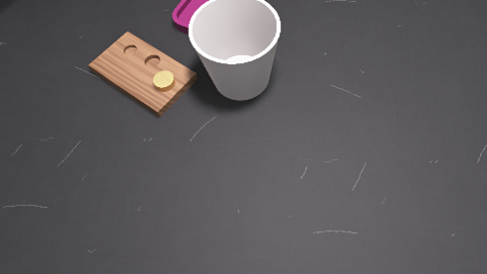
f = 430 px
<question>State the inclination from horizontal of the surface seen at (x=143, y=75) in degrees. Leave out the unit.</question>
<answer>0</answer>
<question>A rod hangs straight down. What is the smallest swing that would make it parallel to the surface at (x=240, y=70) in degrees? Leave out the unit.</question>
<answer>9</answer>
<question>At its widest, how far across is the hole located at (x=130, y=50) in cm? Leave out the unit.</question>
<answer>1.4</answer>
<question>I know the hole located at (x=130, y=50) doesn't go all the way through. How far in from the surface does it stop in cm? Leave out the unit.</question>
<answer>0.4</answer>
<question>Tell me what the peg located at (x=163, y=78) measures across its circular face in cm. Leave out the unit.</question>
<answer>2.0</answer>
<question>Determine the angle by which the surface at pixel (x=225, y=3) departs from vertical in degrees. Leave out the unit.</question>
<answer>10</answer>
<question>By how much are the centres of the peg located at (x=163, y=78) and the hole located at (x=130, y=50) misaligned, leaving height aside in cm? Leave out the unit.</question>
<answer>6.1</answer>
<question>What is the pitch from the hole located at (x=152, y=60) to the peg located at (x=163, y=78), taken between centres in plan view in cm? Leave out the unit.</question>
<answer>3.4</answer>
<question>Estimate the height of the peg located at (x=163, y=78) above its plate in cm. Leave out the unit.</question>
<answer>0.8</answer>
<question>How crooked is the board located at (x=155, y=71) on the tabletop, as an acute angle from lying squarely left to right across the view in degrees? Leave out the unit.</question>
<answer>37</answer>
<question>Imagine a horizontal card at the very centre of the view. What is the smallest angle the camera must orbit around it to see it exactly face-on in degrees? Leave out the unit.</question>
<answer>27</answer>
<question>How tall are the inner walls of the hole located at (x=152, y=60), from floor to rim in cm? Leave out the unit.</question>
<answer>0.6</answer>
